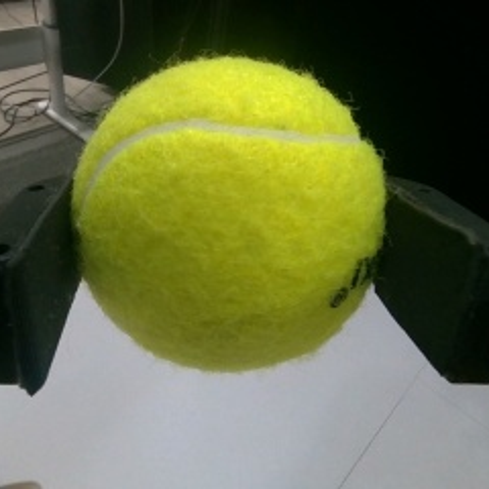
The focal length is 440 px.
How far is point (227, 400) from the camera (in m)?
0.326
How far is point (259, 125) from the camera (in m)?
0.084
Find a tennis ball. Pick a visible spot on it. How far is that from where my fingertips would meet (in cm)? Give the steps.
Where the fingertips would meet: at (214, 225), depth ~ 10.8 cm
Tennis ball: at (229, 176), depth ~ 8.0 cm
Ahead = object depth - fingertip depth = 8.0 - 10.8 = -2.8 cm
Right of the fingertips ~ 0.1 cm
Down from the fingertips ~ -0.8 cm
Straight-line distance = sqrt(ahead**2 + right**2 + down**2) = sqrt((-2.8)**2 + 0.1**2 + (-0.8)**2) = 2.9 cm
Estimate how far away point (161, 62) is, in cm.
175.7
